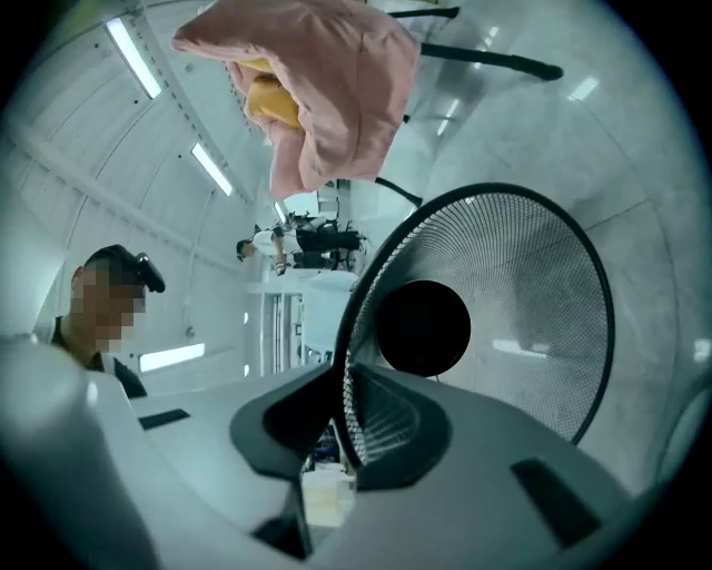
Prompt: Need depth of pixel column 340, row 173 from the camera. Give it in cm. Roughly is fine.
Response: approximately 44 cm

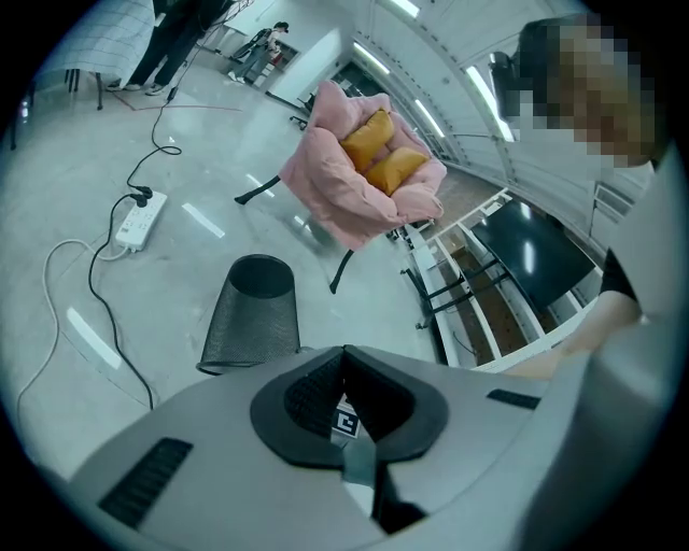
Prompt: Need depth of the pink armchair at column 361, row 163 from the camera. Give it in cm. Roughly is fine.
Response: approximately 69 cm

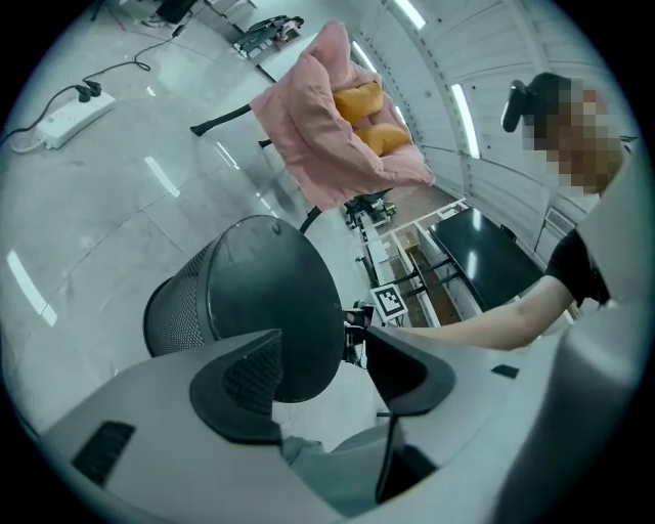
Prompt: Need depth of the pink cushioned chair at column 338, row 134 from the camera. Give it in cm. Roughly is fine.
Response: approximately 35 cm

